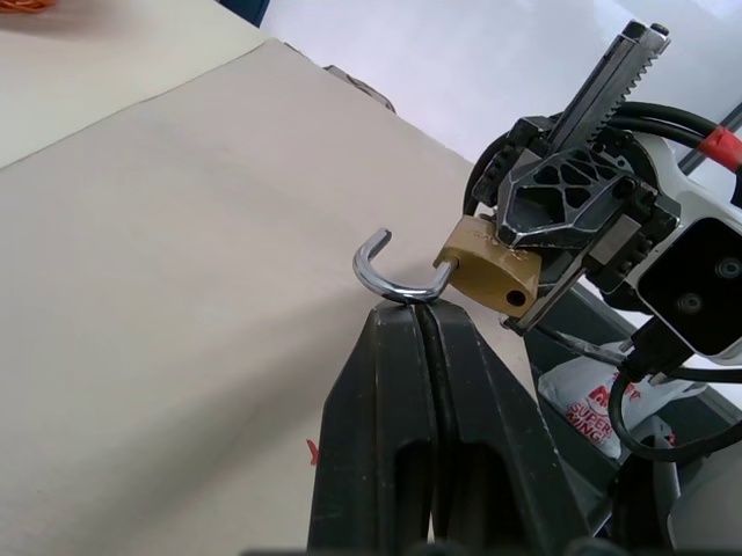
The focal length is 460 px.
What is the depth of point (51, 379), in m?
0.183
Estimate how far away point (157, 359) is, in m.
0.215
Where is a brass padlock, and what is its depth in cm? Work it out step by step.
Location: (489, 266)
Opposite edges: (447, 238), (536, 297)
Apparent size = sqrt((536 - 447)^2 + (297 - 238)^2) = 107 px
True size: about 2.5 cm
Distance = focal length * true size / apparent size = 460 * 2.5 / 107 = 10.7 cm
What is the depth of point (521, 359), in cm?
38.9
